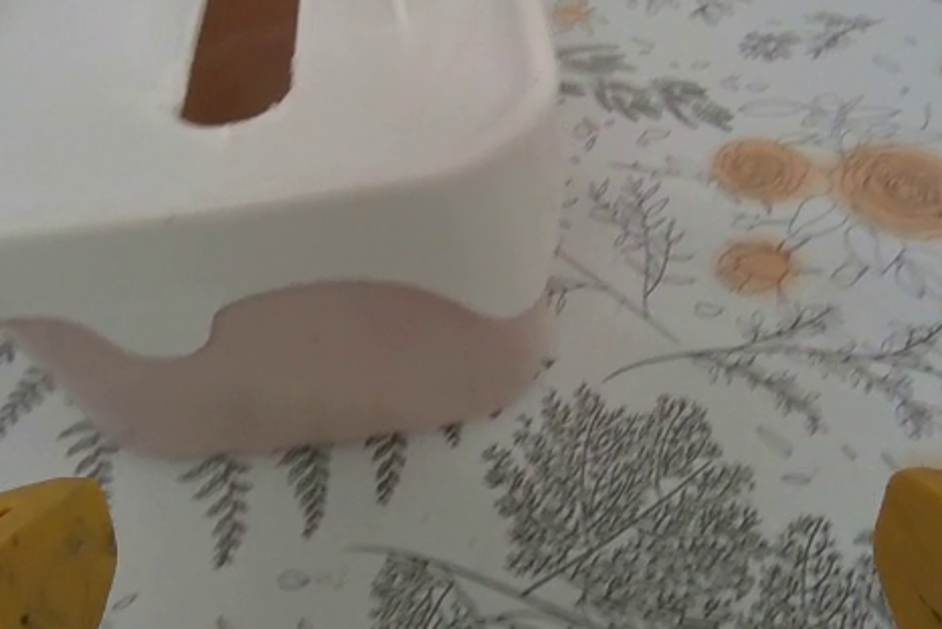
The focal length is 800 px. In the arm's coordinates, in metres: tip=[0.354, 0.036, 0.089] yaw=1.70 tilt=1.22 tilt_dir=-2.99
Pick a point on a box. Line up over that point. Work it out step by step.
Box: at (223, 146)
Going straight down, the gripper lands: below the picture
Offset right in the picture: about -0.047 m
Offset up in the picture: about 0.068 m
Picture right, in the arm's axes = (cos(yaw), sin(yaw)) = (cos(1.70), sin(1.70)) = (-0.129, 0.992)
Picture up, in the arm's axes = (-sin(yaw), cos(yaw)) = (-0.992, -0.129)
Move = offset right * picture right + offset up * picture up = -0.047 * (-0.129, 0.992) + 0.068 * (-0.992, -0.129) = (-0.061, -0.055) m
Goal = tip + move = (0.354, 0.036) + (-0.061, -0.055) = (0.293, -0.019) m
Distance to move = sqrt((-0.061)^2 + (-0.055)^2) = 0.082 m
Lined up already (within 0.02 m)? 0.082 >= 0.02, so no
